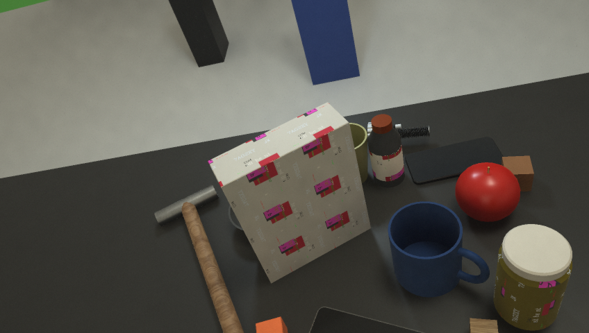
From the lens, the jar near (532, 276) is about 43.9 cm away.
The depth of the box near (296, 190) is 55.6 cm.
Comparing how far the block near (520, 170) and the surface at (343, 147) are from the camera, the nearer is the surface at (343, 147).
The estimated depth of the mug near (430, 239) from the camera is 61.9 cm.
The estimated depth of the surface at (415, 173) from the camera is 71.3 cm.
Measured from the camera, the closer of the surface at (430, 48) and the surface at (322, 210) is the surface at (322, 210).
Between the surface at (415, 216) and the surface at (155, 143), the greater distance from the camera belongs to the surface at (155, 143).
